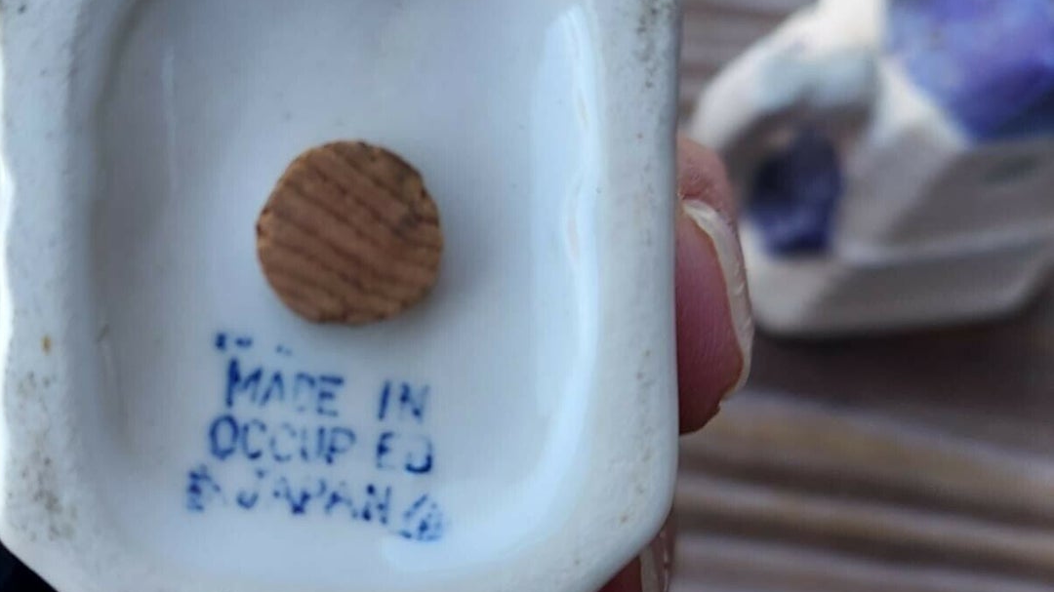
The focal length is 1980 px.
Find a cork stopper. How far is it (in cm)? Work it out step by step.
Pixel: (350, 234)
Edge pixels: (269, 196), (436, 277)
Span in pixels = √((436 − 269)² + (277 − 196)²) = 186 px
Physical span ≈ 1.1 cm
Distance from the camera = focal length × physical span ÷ span in pixels = 1980 × 1.1 ÷ 186 = 11.7 cm
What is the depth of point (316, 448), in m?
0.119
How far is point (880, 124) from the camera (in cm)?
17.5
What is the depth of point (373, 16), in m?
0.120
